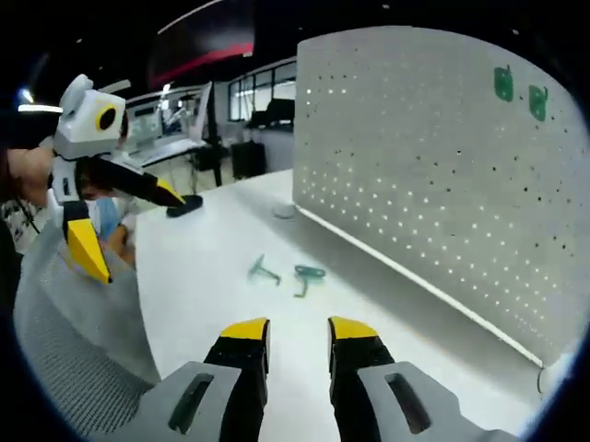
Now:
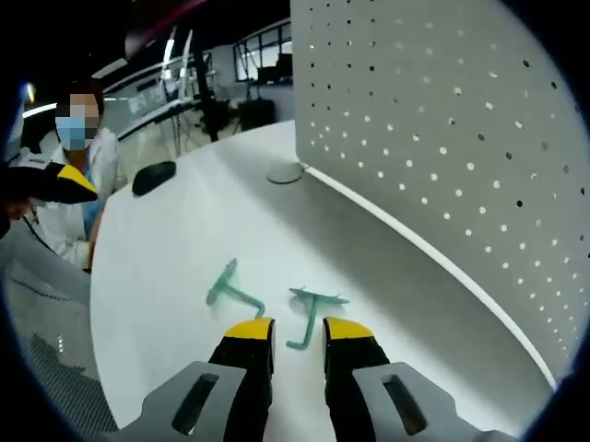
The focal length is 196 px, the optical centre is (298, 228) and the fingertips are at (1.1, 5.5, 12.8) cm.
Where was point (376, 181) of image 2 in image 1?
[354, 222]
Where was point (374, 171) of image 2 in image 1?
[351, 215]
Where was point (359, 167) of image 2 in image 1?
[341, 212]
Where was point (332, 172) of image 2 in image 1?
[317, 212]
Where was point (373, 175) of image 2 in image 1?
[351, 218]
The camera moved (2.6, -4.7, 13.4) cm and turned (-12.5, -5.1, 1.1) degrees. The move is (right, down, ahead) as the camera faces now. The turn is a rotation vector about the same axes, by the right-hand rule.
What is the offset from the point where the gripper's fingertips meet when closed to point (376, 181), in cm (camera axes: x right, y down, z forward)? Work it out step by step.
In image 1: (354, 222)
Lens distortion: too large to triangulate
Depth ≈ 18.8 cm
Right of the camera ≈ 8.1 cm
Down from the camera ≈ -4.8 cm
From the fingertips = (right, down, depth) - fingertips = (8.1, -4.8, 18.8) - (1.1, 5.5, 12.8) = (7.0, -10.3, 6.0) cm
Would closing now pinch that exact spot? no
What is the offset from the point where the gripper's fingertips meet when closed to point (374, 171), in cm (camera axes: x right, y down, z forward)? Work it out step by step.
In image 1: (351, 215)
Lens distortion: too large to triangulate
Depth ≈ 18.3 cm
Right of the camera ≈ 7.7 cm
Down from the camera ≈ -5.8 cm
From the fingertips = (right, down, depth) - fingertips = (7.7, -5.8, 18.3) - (1.1, 5.5, 12.8) = (6.6, -11.3, 5.5) cm
Would closing now pinch that exact spot? no
